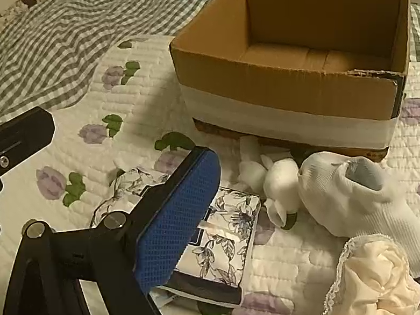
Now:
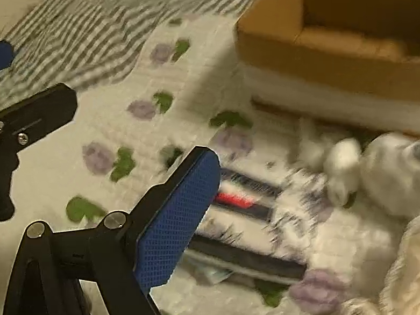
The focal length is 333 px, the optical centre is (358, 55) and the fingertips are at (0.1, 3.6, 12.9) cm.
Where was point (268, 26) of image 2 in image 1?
[206, 44]
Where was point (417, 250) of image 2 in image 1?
[354, 273]
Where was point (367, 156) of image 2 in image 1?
[302, 175]
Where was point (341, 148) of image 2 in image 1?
[279, 168]
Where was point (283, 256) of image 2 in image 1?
[214, 279]
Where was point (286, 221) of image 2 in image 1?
[215, 243]
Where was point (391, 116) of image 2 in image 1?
[332, 133]
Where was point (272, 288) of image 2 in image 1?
[215, 312]
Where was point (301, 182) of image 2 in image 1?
[234, 203]
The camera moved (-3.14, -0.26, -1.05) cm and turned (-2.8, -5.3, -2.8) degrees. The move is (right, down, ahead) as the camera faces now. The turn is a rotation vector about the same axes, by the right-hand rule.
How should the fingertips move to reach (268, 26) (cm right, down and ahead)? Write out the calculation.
Same point in image 1: (206, 44)
Lens distortion: too large to triangulate
Depth by eye ≈ 35.6 cm
Right of the camera ≈ -9.9 cm
Down from the camera ≈ -3.2 cm
Offset = (right, down, depth) − fingertips = (-9.9, -3.2, 35.6) − (0.1, 3.6, 12.9) = (-10.0, -6.8, 22.7) cm
Between the fingers? no
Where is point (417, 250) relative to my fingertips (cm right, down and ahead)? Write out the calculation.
Same point in image 1: (354, 273)
Lens distortion: too large to triangulate
Depth by eye ≈ 19.1 cm
Right of the camera ≈ 3.9 cm
Down from the camera ≈ 13.0 cm
Offset = (right, down, depth) − fingertips = (3.9, 13.0, 19.1) − (0.1, 3.6, 12.9) = (3.8, 9.4, 6.2) cm
Between the fingers? no
